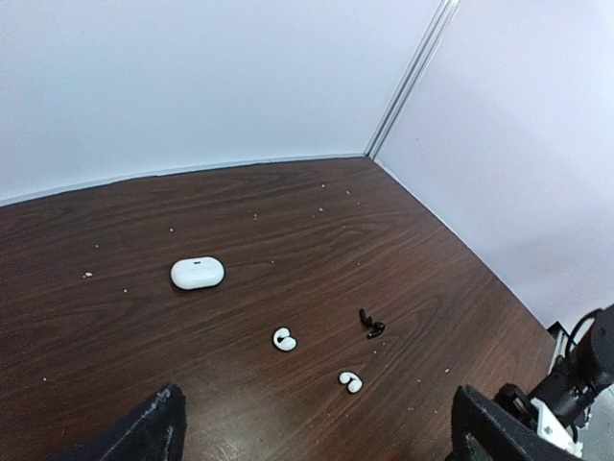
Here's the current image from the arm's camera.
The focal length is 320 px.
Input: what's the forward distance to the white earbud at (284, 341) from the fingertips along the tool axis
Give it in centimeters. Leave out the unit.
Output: 21.9
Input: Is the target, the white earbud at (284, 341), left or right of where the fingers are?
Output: left
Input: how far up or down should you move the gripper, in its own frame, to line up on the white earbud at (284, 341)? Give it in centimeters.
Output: 17.0 down
